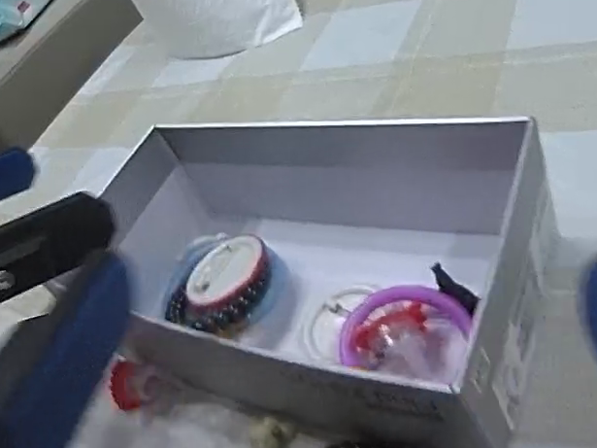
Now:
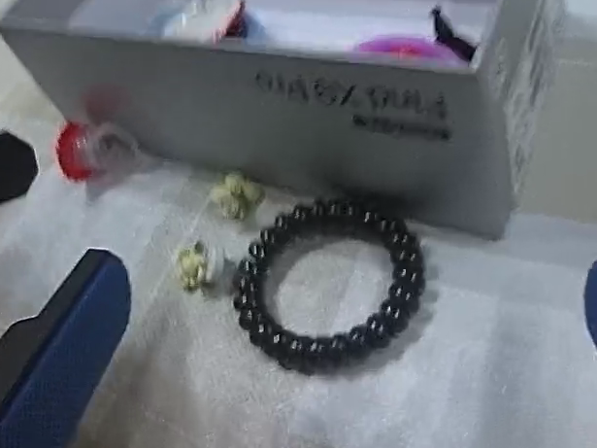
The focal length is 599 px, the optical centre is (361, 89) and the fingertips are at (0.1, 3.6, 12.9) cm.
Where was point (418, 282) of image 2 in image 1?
out of view
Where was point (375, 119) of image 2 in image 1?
[382, 405]
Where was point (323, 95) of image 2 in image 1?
[338, 388]
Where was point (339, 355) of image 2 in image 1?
out of view
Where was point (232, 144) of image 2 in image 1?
[267, 392]
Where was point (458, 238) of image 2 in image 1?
out of view
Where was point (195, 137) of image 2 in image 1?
[234, 388]
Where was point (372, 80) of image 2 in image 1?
[377, 387]
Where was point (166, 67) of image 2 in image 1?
[202, 342]
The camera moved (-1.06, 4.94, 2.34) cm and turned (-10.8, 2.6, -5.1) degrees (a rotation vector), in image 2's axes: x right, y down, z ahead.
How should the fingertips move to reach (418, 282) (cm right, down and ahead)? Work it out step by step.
In image 1: out of view, so can't triangulate
Depth by eye ≈ 14.6 cm
Right of the camera ≈ 1.4 cm
Down from the camera ≈ 4.9 cm
Offset = (right, down, depth) − fingertips = (1.4, 4.9, 14.6) − (0.1, 3.6, 12.9) = (1.3, 1.3, 1.7) cm
Would closing now pinch that exact spot? maybe
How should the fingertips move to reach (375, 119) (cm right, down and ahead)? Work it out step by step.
In image 1: (382, 405)
Lens distortion: too large to triangulate
Depth by eye ≈ 13.5 cm
Right of the camera = (x − centre x) × depth / focal length = (375 − 361) × 13.5 / 599 = 0.3 cm
Down from the camera = (y − centre y) × depth / focal length = (119 − 89) × 13.5 / 599 = 0.7 cm
Offset = (right, down, depth) − fingertips = (0.3, 0.7, 13.5) − (0.1, 3.6, 12.9) = (0.2, -2.9, 0.6) cm
Would closing now pinch that exact spot? no
